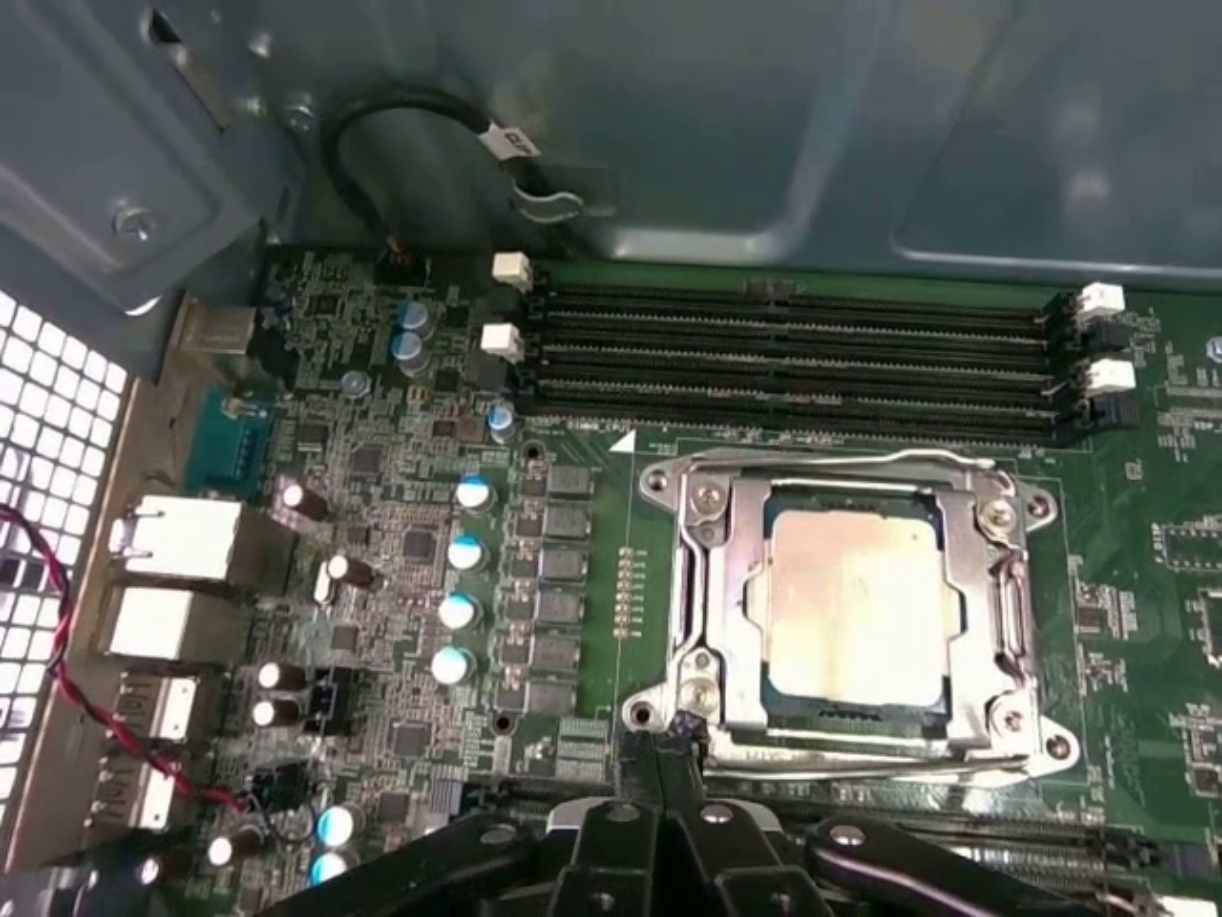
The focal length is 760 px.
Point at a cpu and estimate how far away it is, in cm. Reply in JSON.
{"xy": [848, 612], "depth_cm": 17.4}
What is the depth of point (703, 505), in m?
0.18
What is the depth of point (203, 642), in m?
0.17
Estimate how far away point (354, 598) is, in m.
0.19
